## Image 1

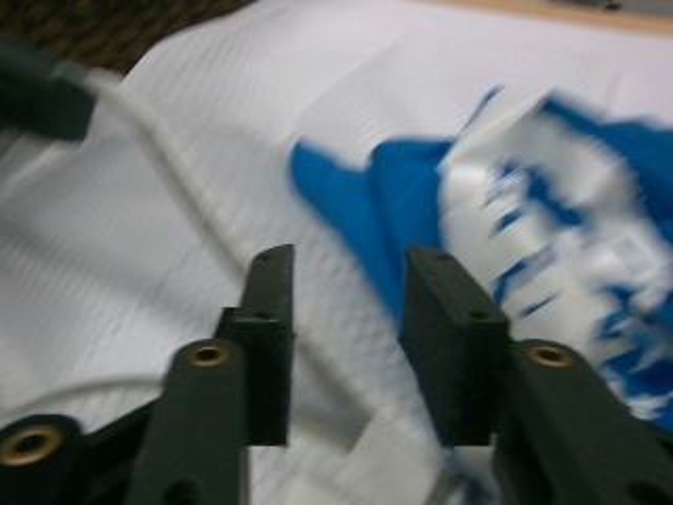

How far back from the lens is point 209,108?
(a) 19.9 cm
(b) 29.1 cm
(b) 29.1 cm
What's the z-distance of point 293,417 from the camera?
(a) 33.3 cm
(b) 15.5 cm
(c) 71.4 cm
(b) 15.5 cm
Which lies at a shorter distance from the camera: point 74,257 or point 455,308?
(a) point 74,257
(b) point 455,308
(b) point 455,308
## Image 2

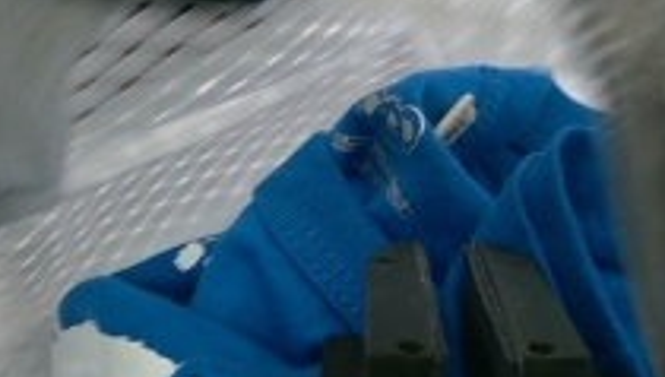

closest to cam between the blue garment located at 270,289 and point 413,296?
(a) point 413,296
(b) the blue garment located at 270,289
(a) point 413,296
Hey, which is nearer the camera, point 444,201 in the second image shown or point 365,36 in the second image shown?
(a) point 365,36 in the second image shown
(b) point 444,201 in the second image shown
(b) point 444,201 in the second image shown
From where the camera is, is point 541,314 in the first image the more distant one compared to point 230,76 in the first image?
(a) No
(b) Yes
(a) No
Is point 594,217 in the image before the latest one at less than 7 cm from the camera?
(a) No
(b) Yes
(a) No
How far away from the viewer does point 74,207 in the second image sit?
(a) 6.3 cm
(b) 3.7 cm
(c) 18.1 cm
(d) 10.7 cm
(c) 18.1 cm
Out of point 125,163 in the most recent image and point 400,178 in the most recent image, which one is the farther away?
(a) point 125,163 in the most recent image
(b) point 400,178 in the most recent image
(a) point 125,163 in the most recent image
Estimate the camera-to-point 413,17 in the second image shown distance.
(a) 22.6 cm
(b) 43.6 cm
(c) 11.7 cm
(a) 22.6 cm
